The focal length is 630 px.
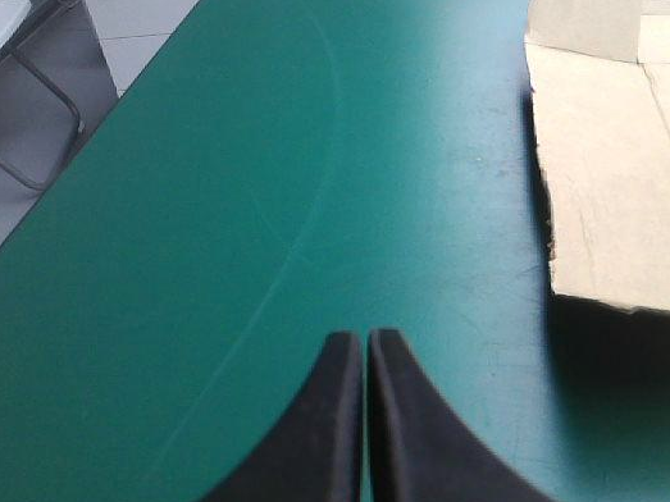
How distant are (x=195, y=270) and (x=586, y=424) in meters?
0.227

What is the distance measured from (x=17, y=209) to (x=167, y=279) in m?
1.556

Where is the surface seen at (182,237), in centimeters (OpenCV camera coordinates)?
(-9.6, -0.9, 40.5)

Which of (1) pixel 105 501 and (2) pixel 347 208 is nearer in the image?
(1) pixel 105 501

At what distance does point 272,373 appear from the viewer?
1.068ft

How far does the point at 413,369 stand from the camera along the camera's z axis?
0.101 m

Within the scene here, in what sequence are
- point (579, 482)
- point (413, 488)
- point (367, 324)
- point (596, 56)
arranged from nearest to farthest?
point (413, 488)
point (579, 482)
point (367, 324)
point (596, 56)

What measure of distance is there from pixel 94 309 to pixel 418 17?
417mm

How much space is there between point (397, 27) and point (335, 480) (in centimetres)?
58.2

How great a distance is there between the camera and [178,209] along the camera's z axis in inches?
16.74

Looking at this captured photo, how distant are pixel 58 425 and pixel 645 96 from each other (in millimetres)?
430

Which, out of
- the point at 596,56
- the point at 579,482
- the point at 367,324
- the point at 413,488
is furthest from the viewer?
the point at 596,56

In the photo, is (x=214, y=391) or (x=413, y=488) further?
(x=214, y=391)

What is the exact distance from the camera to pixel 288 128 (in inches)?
19.19

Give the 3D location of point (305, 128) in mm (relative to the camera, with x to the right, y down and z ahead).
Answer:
(-23, -95, 485)

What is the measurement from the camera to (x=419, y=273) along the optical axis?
36.5cm

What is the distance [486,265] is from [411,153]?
12.0 cm

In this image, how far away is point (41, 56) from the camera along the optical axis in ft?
7.746

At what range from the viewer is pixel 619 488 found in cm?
26.9

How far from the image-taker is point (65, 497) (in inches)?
11.42

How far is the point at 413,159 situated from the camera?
445 millimetres

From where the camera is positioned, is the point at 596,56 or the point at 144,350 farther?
the point at 596,56

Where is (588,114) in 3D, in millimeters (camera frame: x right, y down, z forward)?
(176, -95, 430)
